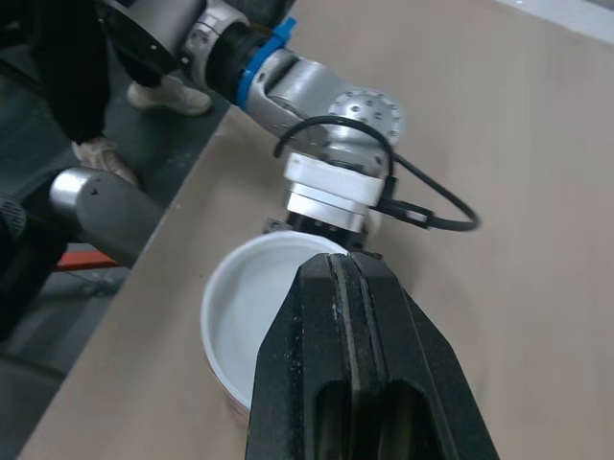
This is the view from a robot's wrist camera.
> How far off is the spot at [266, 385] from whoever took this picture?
5.8 cm, roughly.
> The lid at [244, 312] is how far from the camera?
The depth is 13.1 cm.
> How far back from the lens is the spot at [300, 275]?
I'd estimate 7.7 cm.
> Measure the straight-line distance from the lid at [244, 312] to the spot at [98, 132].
approx 108.1 cm
